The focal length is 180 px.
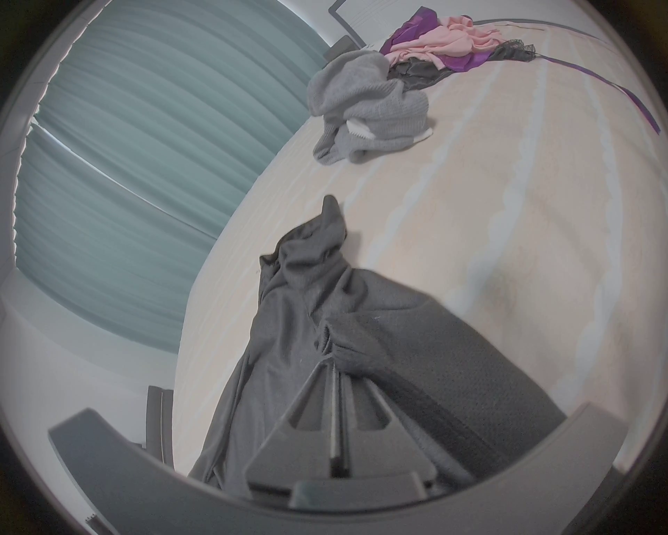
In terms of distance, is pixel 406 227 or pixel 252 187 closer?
pixel 406 227

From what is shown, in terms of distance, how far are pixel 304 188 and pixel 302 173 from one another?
0.08 metres

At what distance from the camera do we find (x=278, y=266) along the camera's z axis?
17.5 centimetres

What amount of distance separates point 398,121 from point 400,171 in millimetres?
55

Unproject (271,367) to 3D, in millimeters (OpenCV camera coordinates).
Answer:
(-58, 92, 149)

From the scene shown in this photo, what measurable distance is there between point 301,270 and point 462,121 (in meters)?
0.23

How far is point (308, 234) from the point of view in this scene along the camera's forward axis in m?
0.20

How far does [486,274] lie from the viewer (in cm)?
8.4

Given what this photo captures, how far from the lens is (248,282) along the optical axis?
0.991 ft

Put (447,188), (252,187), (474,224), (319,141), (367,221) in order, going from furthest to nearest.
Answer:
(252,187)
(319,141)
(367,221)
(447,188)
(474,224)

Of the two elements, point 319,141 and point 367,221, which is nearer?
point 367,221

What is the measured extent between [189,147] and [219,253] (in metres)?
0.89

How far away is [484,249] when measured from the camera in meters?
0.09

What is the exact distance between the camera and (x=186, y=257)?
1.24m

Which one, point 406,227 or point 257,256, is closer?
point 406,227

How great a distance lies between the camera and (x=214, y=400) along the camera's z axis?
23.1 cm

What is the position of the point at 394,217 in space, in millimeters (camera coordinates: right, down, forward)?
(52, -43, 147)

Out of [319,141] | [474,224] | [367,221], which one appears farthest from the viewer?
[319,141]

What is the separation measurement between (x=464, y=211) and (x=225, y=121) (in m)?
1.45

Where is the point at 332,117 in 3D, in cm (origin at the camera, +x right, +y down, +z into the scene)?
(-0.2, -23.0, 22.8)

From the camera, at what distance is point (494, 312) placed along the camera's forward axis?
0.243ft

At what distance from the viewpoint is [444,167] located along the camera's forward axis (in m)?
0.13

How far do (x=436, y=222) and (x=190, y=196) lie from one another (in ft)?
4.95
